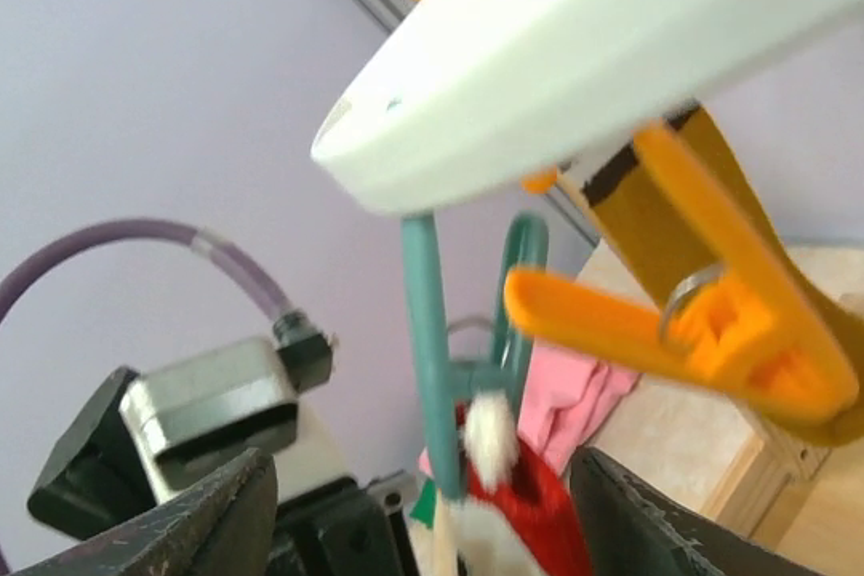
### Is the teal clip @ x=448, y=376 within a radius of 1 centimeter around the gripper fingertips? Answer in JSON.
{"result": false}

